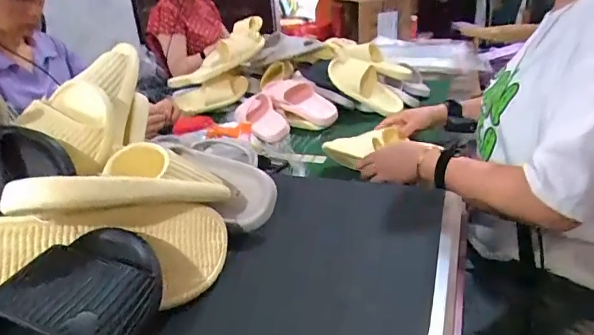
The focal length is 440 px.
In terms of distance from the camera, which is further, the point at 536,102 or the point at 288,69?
the point at 288,69

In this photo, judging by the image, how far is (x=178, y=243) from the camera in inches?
18.45

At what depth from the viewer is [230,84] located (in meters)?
1.611

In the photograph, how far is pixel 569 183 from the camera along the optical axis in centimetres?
59.1

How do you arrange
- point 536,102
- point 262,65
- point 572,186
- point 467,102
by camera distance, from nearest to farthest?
1. point 572,186
2. point 536,102
3. point 467,102
4. point 262,65

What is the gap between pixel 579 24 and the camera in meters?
0.656

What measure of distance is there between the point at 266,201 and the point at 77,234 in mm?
240

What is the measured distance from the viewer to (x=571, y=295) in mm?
744

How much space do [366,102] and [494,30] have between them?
55.96 inches

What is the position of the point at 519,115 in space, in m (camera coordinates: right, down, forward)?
(0.371, -0.087, 0.740)

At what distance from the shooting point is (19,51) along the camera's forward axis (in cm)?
124.4

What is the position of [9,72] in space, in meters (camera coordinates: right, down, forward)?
(-0.811, -0.268, 1.251)

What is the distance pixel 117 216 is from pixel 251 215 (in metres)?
0.178

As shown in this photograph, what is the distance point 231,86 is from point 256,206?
1.111 meters

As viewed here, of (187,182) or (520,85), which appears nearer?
(187,182)

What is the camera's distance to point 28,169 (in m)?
0.421

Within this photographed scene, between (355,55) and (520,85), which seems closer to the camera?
(520,85)

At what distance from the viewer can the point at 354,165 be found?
3.182 ft

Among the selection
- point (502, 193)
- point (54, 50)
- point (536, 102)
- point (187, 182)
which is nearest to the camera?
point (187, 182)

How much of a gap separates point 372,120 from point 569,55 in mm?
743

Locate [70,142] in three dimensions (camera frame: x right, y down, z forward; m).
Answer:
(-0.259, -0.028, 0.507)

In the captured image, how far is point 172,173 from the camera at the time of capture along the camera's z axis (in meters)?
0.453

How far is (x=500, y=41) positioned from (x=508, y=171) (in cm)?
219.6
